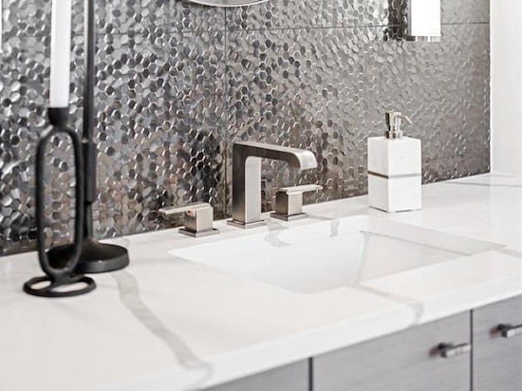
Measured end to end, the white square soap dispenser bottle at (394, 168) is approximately eighteen centimetres.
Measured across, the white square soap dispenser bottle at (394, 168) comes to nine centimetres.
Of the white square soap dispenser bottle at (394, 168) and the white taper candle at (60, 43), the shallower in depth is the white taper candle.
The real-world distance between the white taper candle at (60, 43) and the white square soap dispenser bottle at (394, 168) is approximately seventy-four centimetres.
